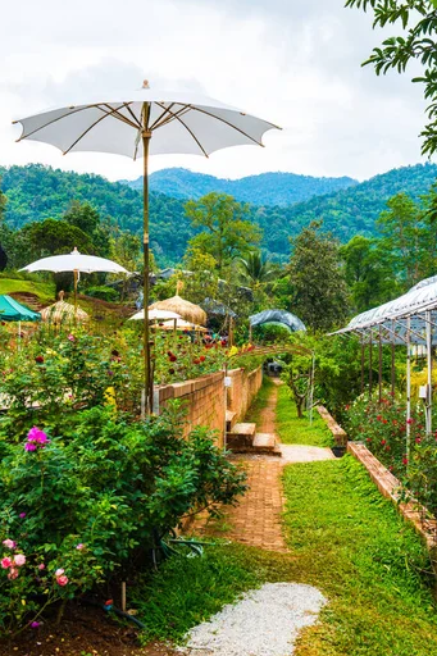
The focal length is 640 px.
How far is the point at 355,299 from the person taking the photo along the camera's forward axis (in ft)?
171

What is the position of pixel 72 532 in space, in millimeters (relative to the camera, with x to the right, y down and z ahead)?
(-721, 1008, 3200)

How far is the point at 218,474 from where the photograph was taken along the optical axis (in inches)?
175

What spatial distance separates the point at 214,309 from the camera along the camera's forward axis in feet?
110

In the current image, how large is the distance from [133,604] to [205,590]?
19.2 inches

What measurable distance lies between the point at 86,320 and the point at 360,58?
10091 mm

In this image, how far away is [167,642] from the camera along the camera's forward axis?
3350mm

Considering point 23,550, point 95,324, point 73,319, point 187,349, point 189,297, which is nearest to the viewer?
point 23,550

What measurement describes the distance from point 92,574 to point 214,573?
1640mm

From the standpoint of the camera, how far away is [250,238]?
176 ft

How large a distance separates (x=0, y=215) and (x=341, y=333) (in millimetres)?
33935

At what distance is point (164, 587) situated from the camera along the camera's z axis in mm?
4001

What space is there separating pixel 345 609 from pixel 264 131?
3868 millimetres

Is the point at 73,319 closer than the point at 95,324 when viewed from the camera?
Yes

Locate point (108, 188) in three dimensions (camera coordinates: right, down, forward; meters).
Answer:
(-13.34, -16.84, 77.77)

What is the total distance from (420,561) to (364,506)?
6.46 ft

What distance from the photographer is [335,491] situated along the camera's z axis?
8002 millimetres

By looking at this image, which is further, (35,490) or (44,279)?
(44,279)

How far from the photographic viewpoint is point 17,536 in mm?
3133

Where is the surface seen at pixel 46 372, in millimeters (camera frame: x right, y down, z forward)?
(-1255, 322, 4723)

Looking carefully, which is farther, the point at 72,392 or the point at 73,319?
the point at 73,319

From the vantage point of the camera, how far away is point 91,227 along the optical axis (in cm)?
4752

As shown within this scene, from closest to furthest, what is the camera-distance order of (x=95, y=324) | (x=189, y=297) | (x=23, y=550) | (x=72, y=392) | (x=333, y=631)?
(x=23, y=550) < (x=333, y=631) < (x=72, y=392) < (x=95, y=324) < (x=189, y=297)
